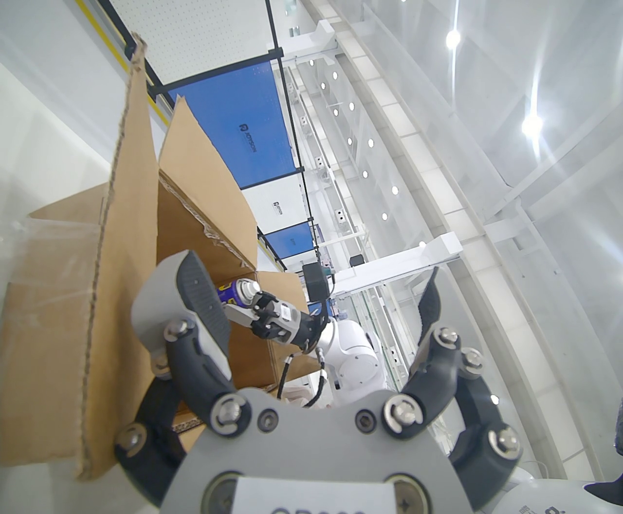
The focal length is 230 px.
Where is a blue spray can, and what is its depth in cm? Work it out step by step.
Location: (241, 291)
Endpoints: (235, 280), (245, 307)
Apparent size = √((245 - 235)² + (307 - 280)²) = 29 px
Actual size ≈ 4.5 cm
Distance from the camera = focal length × actual size / apparent size = 230 × 4.5 / 29 = 35.7 cm
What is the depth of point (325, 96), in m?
8.060
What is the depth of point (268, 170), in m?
2.952
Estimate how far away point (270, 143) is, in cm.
259.7
